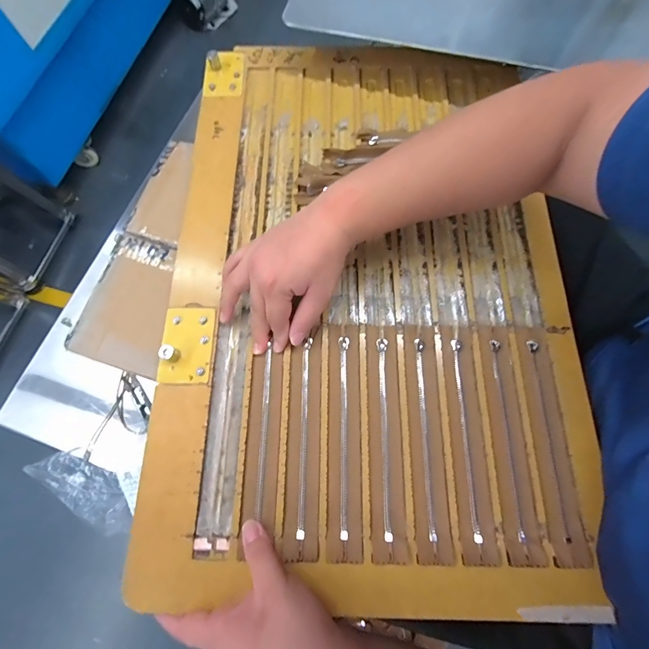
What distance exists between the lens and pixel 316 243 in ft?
1.019

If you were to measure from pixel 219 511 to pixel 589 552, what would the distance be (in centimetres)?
34.1

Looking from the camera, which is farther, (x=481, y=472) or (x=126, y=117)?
(x=126, y=117)

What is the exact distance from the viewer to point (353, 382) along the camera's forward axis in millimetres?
354

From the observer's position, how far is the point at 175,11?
1.507 metres

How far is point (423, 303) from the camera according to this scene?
15.03 inches

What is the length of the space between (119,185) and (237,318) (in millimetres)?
1483

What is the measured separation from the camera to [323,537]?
0.309 meters

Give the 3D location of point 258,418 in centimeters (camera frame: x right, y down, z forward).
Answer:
(-6.8, 9.7, 34.3)

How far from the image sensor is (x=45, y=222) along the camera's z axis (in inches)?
55.65

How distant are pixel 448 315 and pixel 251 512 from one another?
289 mm

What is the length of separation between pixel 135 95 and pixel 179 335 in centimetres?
163.6

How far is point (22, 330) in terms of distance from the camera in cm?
117.7

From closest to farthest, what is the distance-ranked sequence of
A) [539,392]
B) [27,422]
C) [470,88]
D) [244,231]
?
[539,392], [244,231], [470,88], [27,422]

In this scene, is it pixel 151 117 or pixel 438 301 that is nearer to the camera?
pixel 438 301

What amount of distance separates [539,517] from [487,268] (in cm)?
26.0

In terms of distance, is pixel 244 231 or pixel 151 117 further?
pixel 151 117

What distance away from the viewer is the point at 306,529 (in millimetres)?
312

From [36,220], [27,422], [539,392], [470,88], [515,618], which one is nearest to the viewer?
[515,618]

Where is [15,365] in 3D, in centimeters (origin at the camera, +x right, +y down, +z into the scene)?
(-109.6, 14.6, 118.1)

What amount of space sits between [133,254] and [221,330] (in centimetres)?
15.2

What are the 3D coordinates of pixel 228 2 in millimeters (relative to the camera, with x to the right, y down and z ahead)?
(-472, -1576, 1631)

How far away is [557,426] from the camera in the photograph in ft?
1.105
